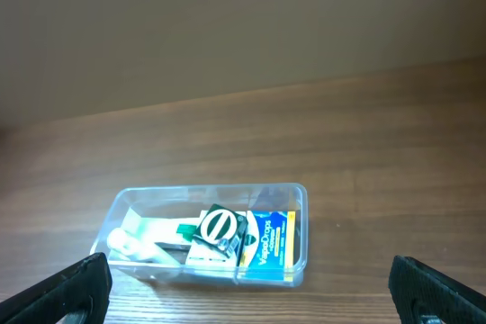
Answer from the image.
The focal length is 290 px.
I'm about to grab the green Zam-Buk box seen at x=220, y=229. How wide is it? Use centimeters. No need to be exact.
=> ~7 cm
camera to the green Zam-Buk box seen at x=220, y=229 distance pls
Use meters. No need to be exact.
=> ~0.43 m
